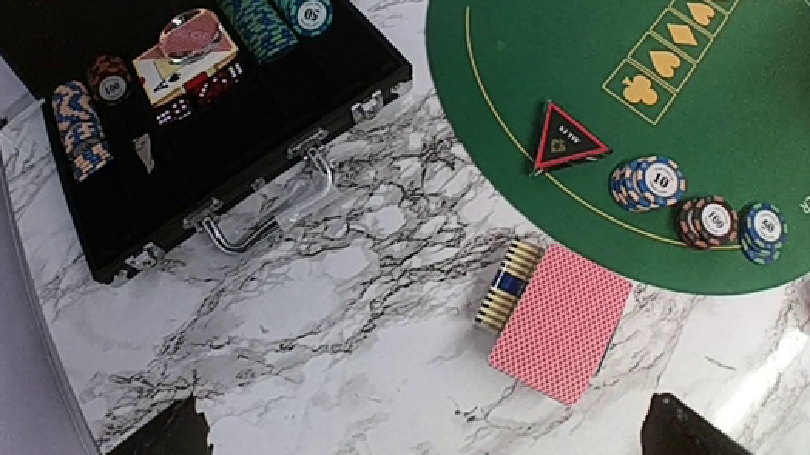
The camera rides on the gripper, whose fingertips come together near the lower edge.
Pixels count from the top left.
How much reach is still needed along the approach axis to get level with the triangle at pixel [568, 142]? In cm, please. 29.7cm
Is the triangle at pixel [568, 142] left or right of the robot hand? Right
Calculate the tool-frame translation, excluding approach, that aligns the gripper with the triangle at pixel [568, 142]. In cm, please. Right: 11.3cm and down: 5.9cm
